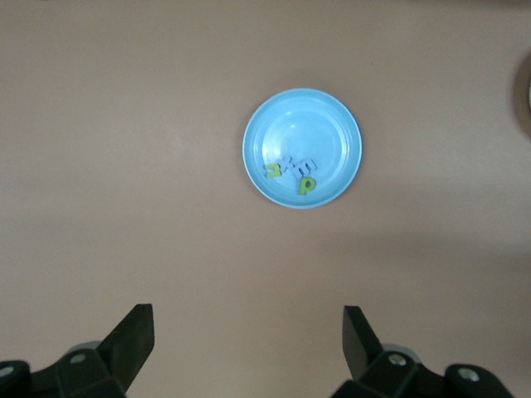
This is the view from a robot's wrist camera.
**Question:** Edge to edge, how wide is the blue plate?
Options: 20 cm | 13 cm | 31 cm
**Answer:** 20 cm

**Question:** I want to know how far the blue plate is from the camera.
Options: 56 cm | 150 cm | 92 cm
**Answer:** 56 cm

